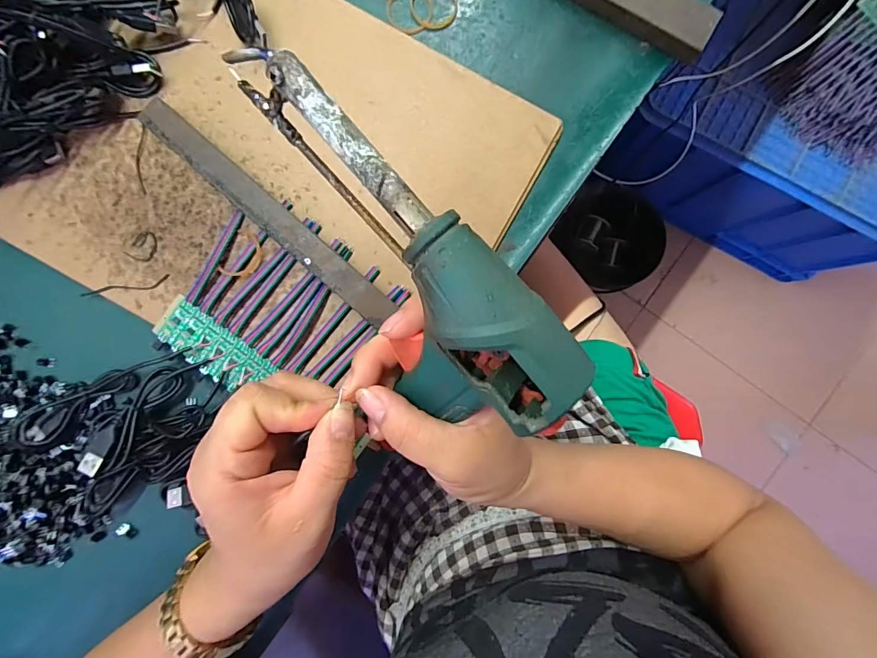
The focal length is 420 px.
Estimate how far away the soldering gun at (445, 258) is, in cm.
17.9
